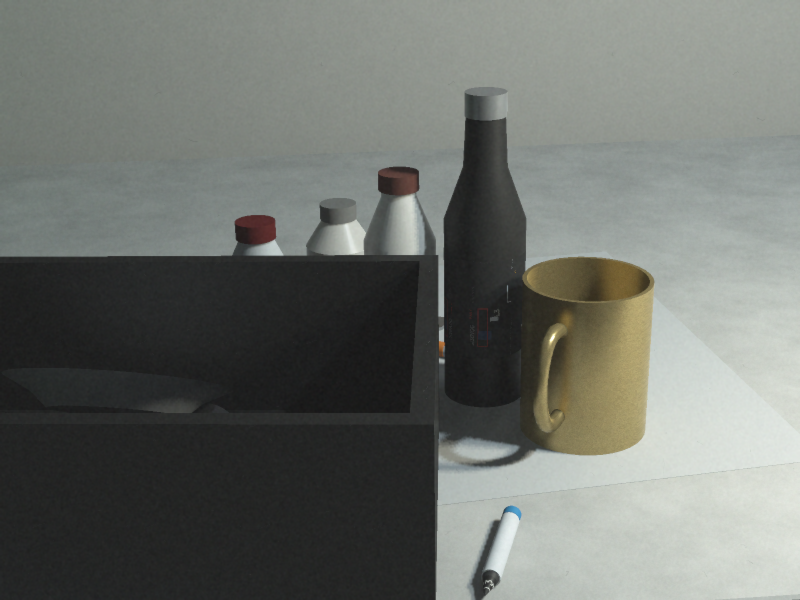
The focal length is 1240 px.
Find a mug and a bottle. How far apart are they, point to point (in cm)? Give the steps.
Mug: at (585, 354), depth ≈ 82.5 cm
Bottle: at (484, 262), depth ≈ 88.1 cm
Offset across the image ≈ 8.9 cm
Depth offset = 88.1 − 82.5 = 5.6 cm
Straight-line distance = √(offset across the image² + depth offset²) = √(8.9² + 5.6²) = 10.5 cm
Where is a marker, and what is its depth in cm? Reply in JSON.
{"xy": [500, 548], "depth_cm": 72.9}
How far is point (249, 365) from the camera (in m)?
0.906
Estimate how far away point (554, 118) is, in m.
1.616
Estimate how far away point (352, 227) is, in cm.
101.3
